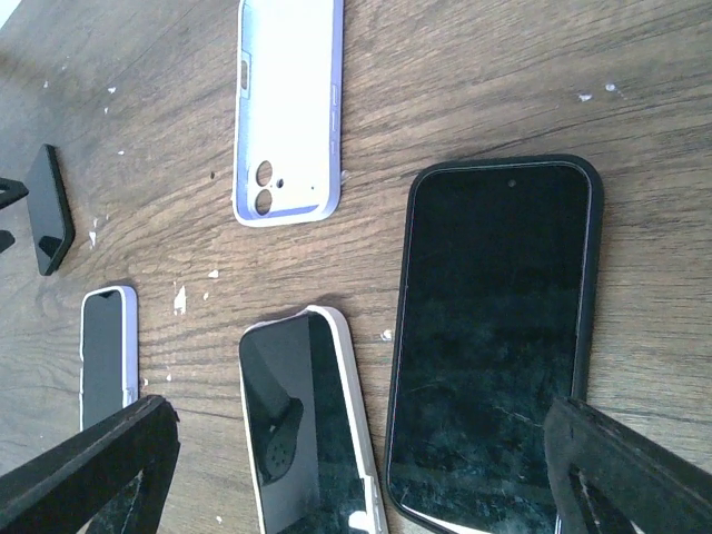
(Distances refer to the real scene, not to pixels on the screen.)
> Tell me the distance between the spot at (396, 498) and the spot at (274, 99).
224 millimetres
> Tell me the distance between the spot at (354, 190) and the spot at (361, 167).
12 millimetres
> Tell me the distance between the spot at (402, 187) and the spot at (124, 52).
341 millimetres
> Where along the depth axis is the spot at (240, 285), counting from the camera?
275 millimetres
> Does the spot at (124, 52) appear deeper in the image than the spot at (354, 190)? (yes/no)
yes
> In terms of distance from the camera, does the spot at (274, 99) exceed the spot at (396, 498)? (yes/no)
yes
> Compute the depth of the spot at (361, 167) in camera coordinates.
223 millimetres
